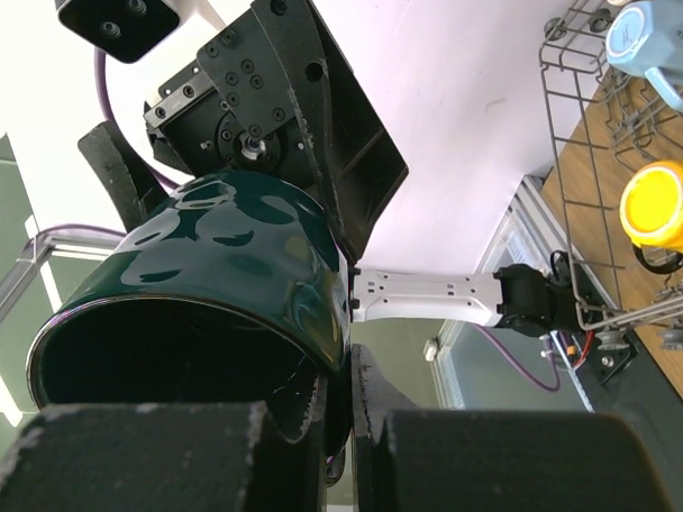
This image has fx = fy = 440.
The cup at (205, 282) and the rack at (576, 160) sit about 739 mm from each other.
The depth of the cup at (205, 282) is 108 mm.
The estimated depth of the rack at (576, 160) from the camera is 700 mm.
